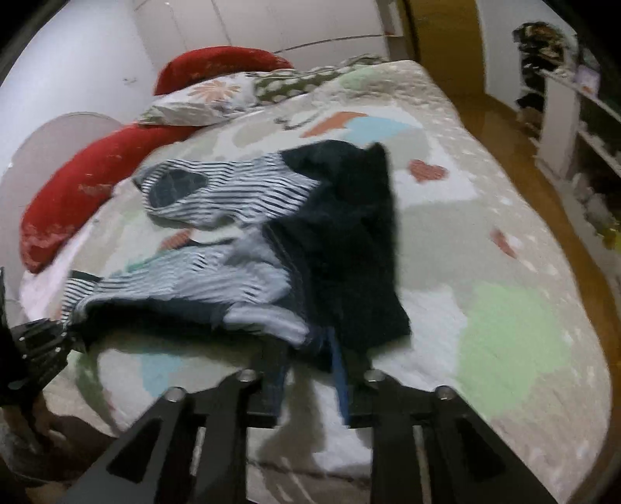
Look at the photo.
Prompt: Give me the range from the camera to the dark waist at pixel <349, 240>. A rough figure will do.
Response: It's about 15 cm away.

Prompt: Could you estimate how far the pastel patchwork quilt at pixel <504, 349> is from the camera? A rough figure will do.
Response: It's roughly 10 cm from the lens.

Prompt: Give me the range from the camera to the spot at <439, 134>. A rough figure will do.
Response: 25 cm.

